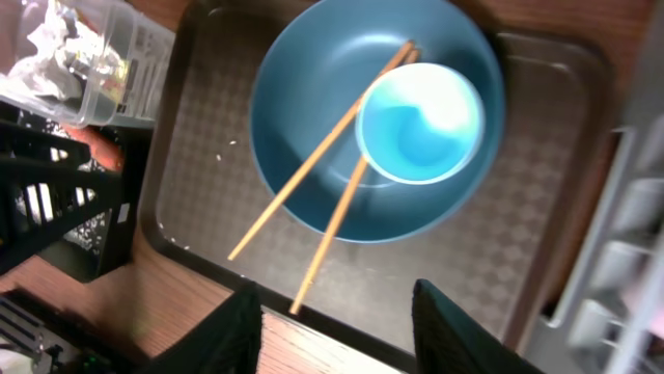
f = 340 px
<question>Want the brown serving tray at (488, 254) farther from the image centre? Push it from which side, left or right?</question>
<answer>left</answer>
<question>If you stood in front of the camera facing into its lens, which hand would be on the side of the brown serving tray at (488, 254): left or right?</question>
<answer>left</answer>
